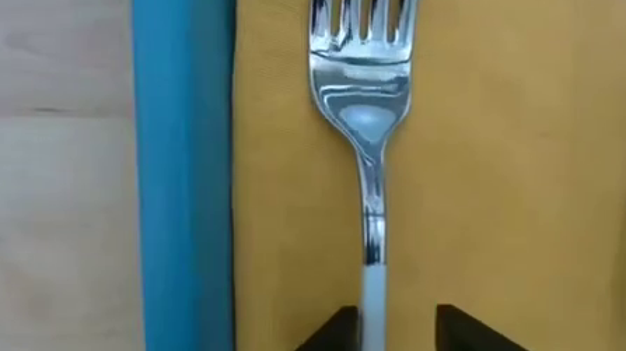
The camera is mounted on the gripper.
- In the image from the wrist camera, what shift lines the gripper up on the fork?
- left: 0.8 cm / up: 5.5 cm
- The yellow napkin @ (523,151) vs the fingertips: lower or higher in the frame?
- higher
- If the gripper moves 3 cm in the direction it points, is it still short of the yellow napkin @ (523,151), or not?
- no
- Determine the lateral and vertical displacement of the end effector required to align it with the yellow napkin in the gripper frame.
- right: 3.4 cm / up: 3.8 cm
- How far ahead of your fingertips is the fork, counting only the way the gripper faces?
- 0.9 cm
